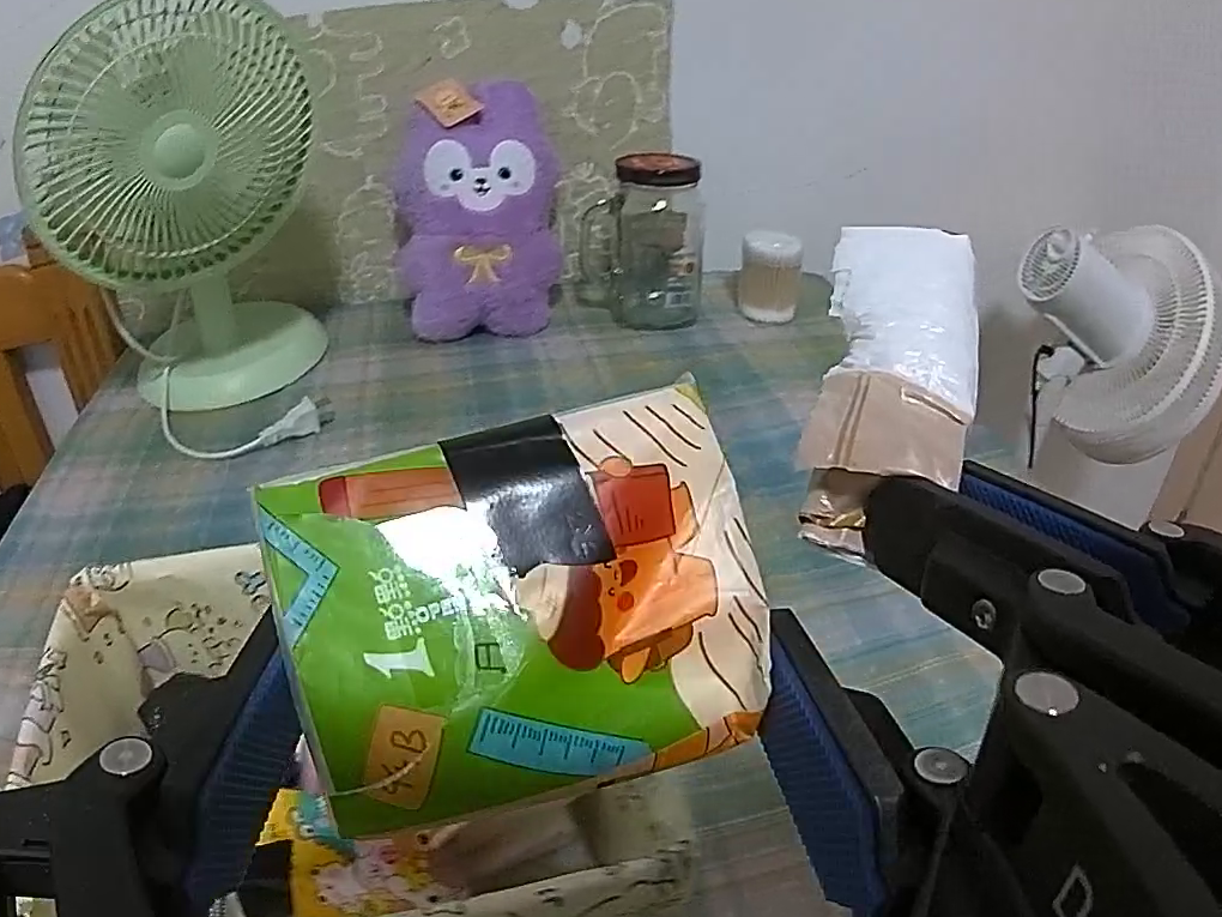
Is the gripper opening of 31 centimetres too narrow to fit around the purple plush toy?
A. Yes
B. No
B
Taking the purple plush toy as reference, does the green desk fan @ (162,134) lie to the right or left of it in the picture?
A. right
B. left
B
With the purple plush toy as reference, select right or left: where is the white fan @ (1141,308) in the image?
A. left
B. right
B
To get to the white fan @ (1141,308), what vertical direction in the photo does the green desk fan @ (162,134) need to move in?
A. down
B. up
A
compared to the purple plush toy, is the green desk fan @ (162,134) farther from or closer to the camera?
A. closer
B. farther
A
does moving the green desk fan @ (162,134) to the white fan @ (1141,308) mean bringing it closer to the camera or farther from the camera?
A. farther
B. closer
A
